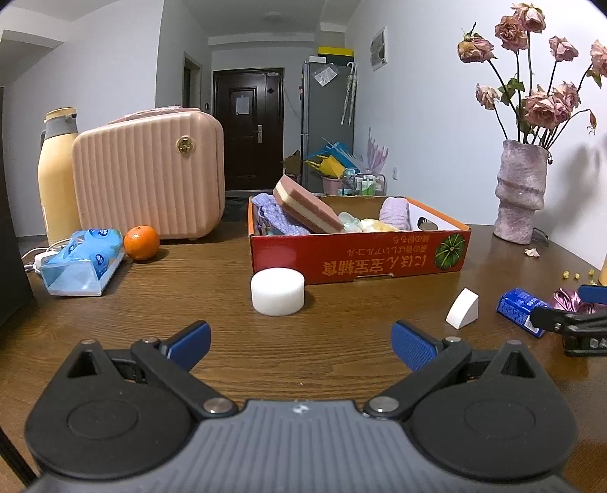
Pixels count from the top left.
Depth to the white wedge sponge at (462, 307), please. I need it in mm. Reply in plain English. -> From where the picture was taken, the white wedge sponge at (462, 307) is about 276 millimeters away.
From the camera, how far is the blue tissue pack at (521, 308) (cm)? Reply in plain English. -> The distance between the lens and the blue tissue pack at (521, 308) is 26.4 centimeters.
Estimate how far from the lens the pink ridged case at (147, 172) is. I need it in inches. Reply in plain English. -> The distance between the lens and the pink ridged case at (147, 172) is 17.2 inches.
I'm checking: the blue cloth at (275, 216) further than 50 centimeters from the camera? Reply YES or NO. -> NO
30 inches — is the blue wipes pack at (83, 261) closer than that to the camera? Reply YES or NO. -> YES
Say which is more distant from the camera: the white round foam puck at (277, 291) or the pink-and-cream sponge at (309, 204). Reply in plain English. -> Ranking the white round foam puck at (277, 291) and the pink-and-cream sponge at (309, 204) by depth, the farther comes out as the pink-and-cream sponge.
